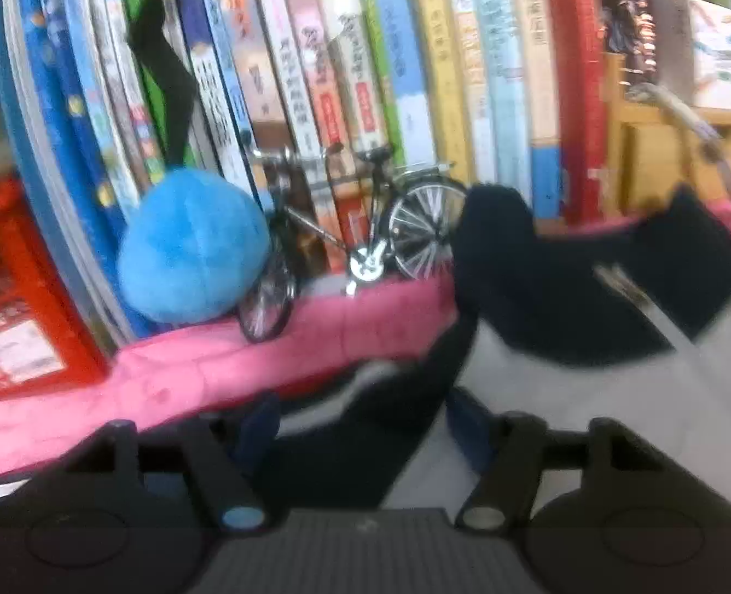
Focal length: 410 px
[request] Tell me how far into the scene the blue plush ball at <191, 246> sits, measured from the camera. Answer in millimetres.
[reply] 158 mm
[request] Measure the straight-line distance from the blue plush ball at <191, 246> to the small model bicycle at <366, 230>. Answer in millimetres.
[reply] 105 mm
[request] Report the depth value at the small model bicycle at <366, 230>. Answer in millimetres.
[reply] 231 mm
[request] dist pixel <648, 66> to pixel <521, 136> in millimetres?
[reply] 135 mm
